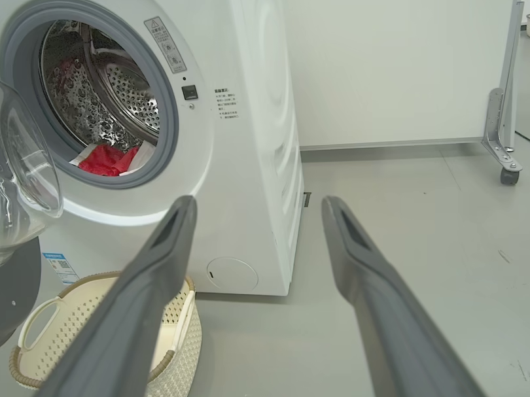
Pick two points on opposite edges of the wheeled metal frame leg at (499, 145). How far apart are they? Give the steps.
Actual size ≈ 24.2 cm
Edges: (488, 99), (509, 184)
Size in pixels = sqrt((509 - 488)^2 + (184 - 99)^2) = 88 px
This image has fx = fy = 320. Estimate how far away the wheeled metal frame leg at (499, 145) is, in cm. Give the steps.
Depth = focal length * actual size / size in pixels = 320 * 24.2 / 88 = 88.0 cm
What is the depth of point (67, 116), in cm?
61.0
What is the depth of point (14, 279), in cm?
39.3
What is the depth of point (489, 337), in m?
0.52
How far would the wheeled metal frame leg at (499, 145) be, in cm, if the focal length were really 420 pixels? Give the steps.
Depth = focal length * actual size / size in pixels = 420 * 24.2 / 88 = 115.5 cm
